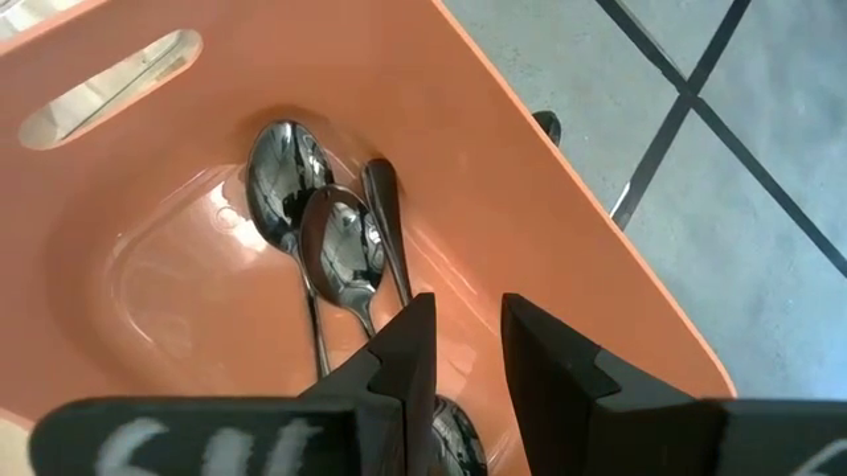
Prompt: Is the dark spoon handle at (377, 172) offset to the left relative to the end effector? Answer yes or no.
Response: Yes.

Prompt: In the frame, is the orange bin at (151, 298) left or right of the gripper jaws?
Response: left

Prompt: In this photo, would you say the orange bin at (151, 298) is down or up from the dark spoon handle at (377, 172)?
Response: down

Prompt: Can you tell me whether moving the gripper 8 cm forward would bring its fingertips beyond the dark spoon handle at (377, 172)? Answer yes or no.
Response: No.

